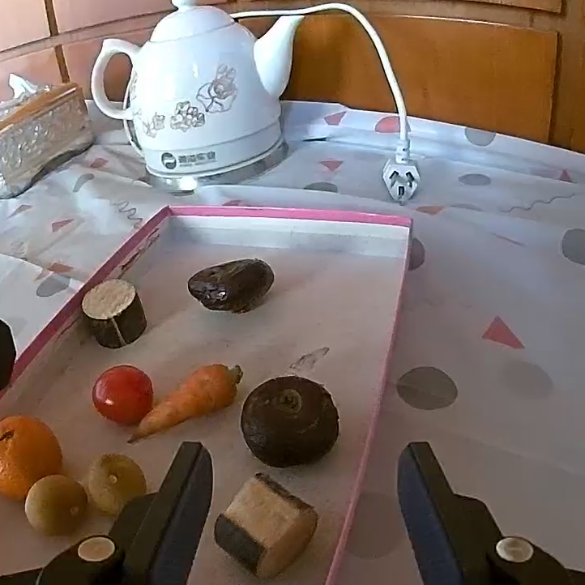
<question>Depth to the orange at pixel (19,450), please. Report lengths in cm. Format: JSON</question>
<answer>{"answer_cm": 18.3}</answer>
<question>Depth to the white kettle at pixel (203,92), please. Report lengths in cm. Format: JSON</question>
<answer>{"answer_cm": 39.4}</answer>
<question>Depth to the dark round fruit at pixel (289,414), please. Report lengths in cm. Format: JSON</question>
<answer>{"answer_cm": 20.1}</answer>
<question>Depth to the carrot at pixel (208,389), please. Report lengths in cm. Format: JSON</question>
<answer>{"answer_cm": 22.6}</answer>
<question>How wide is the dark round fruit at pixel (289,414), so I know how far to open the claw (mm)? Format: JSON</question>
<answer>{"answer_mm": 40}</answer>
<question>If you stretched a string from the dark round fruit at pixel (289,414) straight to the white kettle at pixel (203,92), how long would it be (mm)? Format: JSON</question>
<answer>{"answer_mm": 315}</answer>
